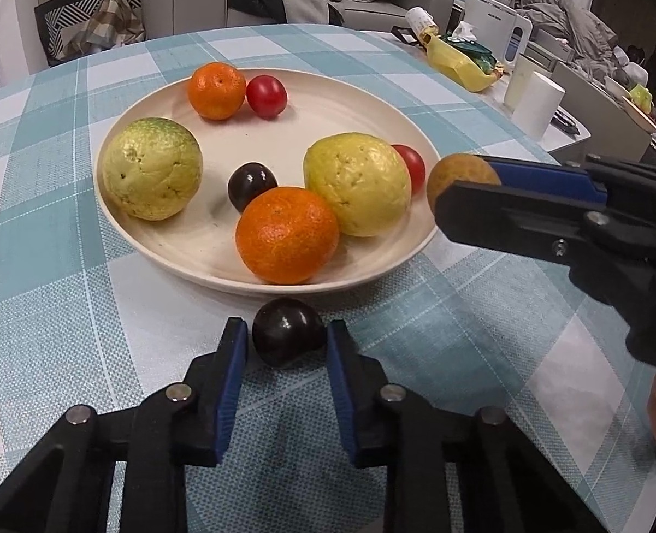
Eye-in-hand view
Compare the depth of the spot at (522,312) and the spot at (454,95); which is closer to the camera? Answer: the spot at (522,312)
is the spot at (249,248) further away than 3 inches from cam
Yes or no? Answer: yes
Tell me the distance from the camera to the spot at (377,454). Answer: approximately 2.8 inches
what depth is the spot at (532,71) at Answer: approximately 22.5 inches
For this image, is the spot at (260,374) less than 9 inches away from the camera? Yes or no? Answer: yes
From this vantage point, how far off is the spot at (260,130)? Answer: approximately 9.5 inches
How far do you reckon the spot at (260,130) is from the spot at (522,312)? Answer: approximately 9.1 inches
